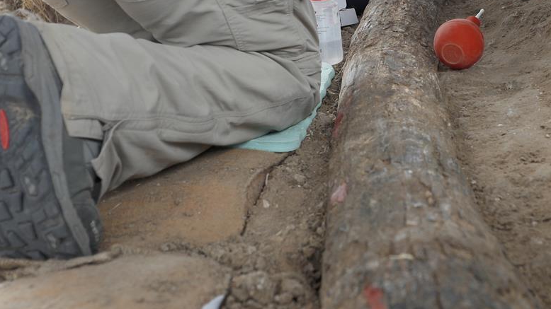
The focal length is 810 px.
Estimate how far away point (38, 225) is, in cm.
85.0
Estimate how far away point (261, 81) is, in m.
1.052
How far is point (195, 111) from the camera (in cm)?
98.6
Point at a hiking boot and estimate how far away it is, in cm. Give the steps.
Pixel: (9, 161)
Opposite edges: (6, 256), (12, 17)
Size in the image = √((12 - 6)² + (256 - 17)²) = 239 px
Real size ≈ 25.1 cm
Distance = focal length · real size / size in the image = 810 · 25.1 / 239 = 85.1 cm
